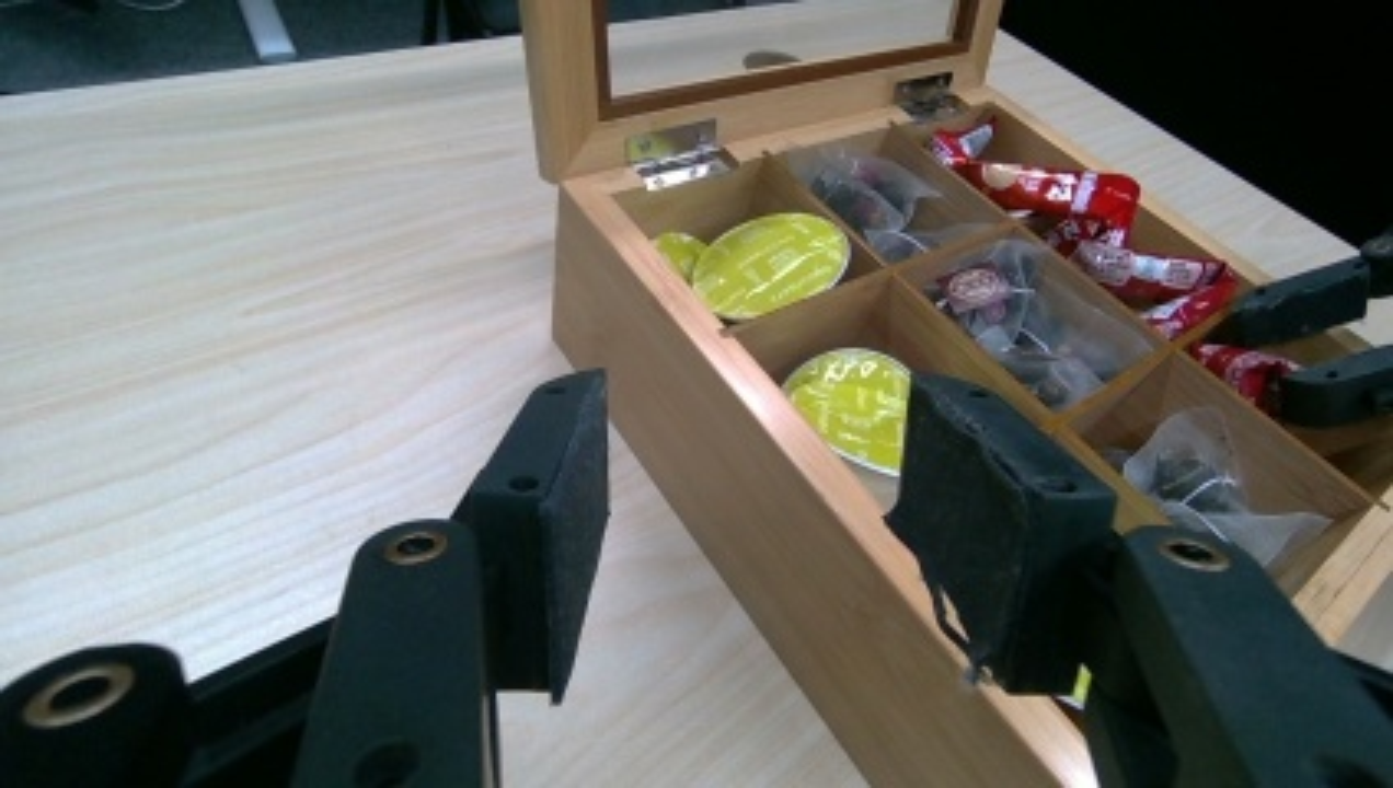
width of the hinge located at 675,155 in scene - 19 millimeters
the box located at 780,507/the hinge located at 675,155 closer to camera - the box
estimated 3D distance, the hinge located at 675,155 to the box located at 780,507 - 135 millimeters
